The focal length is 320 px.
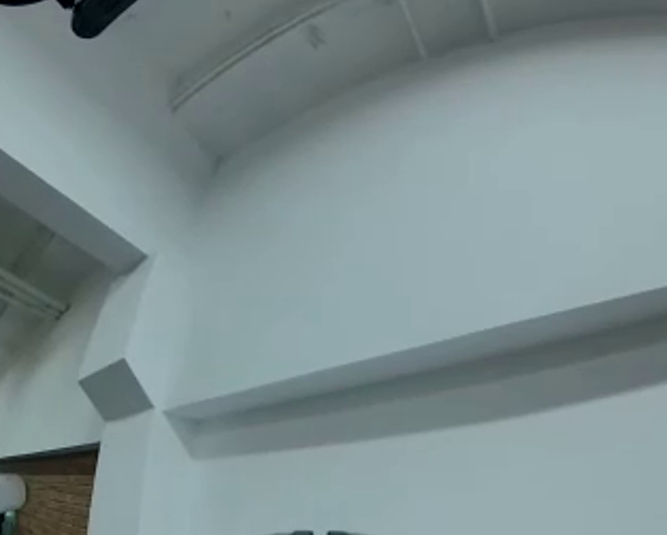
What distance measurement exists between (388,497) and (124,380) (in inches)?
37.94

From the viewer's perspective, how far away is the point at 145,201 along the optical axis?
1451mm

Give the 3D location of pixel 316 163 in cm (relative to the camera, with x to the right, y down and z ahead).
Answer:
(-7.1, -46.0, 145.3)

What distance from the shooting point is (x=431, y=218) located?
92.3cm

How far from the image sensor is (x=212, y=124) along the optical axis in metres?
1.980

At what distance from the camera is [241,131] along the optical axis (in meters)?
2.031

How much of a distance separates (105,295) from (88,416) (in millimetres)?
1063

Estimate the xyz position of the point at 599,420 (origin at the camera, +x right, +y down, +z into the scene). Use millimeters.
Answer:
(599, 292, 544)

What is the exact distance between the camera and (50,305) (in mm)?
2548

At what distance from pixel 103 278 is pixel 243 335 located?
2.097 metres

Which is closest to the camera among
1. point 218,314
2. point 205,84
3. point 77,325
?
point 218,314

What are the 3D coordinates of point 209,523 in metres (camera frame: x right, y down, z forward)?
(-0.398, 0.788, 0.757)

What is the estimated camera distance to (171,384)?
3.295 feet

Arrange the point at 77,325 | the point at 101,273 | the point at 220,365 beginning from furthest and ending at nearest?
the point at 101,273
the point at 77,325
the point at 220,365

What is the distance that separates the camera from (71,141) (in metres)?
1.154

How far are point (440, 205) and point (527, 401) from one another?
1.896ft

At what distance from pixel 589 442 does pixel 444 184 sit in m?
0.792

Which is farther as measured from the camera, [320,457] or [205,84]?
[205,84]

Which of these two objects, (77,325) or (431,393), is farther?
(77,325)

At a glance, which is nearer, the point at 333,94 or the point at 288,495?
the point at 288,495

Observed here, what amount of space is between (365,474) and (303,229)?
2.726 feet

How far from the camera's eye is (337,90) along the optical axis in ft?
6.200

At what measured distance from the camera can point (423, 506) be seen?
583 mm
